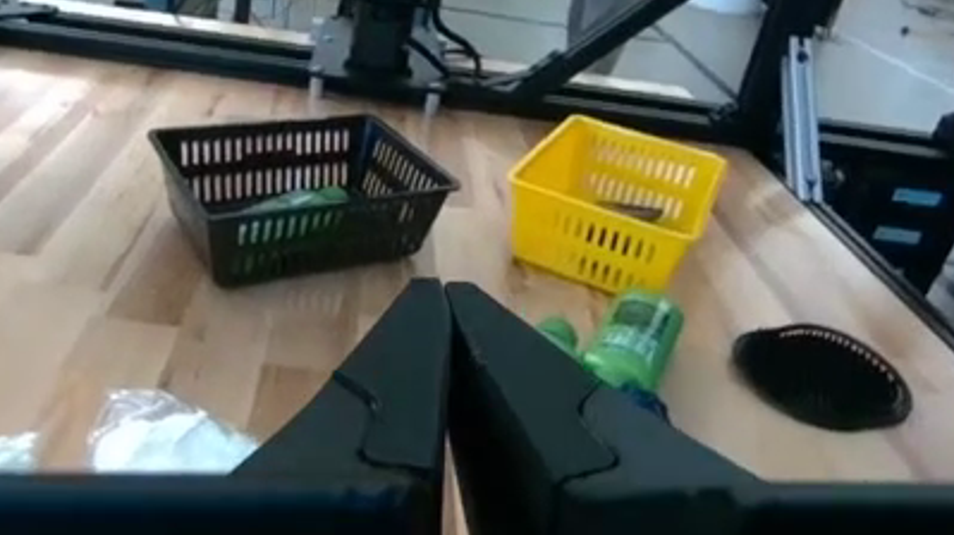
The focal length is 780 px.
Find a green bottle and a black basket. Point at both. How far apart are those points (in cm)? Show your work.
Green bottle: at (625, 357), depth ≈ 36.8 cm
Black basket: at (242, 163), depth ≈ 48.8 cm
Gap in the image plane ≈ 22.5 cm
Depth gap = 48.8 − 36.8 = 12.0 cm
Total distance = √(gap in the image plane² + depth gap²) = √(22.5² + 12.0²) = 25.5 cm
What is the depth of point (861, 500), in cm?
3.5
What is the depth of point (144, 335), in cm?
37.4
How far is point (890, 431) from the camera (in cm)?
38.5
